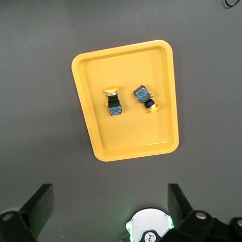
<question>Measure the width of the yellow tray near (133,141) from the image. In cm, please.</question>
<answer>26.8</answer>
<question>How far does the camera sit from the yellow tray near (133,141)? In cm, please.</question>
<answer>62.9</answer>
